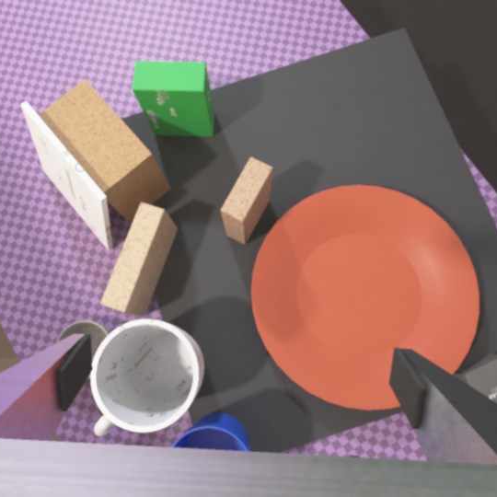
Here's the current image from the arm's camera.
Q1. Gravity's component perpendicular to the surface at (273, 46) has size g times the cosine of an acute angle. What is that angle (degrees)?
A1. 0

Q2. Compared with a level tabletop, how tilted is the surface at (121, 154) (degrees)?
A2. 0

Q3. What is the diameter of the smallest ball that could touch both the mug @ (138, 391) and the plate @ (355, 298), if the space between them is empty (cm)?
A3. 6.1

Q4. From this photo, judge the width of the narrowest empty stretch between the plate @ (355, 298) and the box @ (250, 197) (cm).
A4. 1.8

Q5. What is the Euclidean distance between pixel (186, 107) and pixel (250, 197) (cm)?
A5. 13.1

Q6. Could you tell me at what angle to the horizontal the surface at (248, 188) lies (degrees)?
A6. 0

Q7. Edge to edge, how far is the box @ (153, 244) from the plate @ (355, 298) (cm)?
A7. 9.6

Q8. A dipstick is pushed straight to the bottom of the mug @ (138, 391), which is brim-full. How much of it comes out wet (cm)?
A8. 10.0

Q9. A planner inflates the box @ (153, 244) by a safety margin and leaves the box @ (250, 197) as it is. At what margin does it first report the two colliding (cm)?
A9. 5.6

